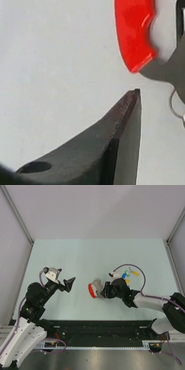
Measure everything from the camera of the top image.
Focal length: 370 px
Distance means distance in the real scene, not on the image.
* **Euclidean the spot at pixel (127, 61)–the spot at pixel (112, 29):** 2.4 centimetres
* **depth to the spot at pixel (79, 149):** 9.1 centimetres
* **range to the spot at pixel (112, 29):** 23.1 centimetres
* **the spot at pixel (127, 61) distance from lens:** 22.2 centimetres
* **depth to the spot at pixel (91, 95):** 24.7 centimetres
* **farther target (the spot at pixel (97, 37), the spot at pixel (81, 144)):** the spot at pixel (97, 37)
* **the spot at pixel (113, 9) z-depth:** 23.0 centimetres
